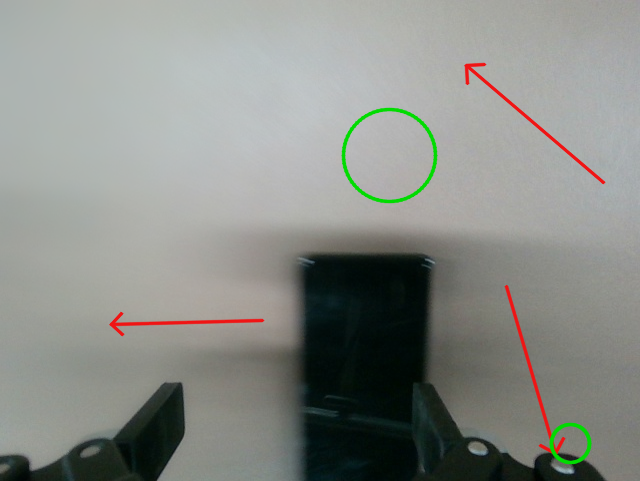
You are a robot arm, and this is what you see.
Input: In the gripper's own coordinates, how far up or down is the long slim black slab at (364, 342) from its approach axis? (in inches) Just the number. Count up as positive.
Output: +0.4
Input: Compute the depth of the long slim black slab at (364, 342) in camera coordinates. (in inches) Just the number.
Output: 7.8
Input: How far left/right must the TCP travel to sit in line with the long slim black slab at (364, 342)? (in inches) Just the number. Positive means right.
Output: +1.2
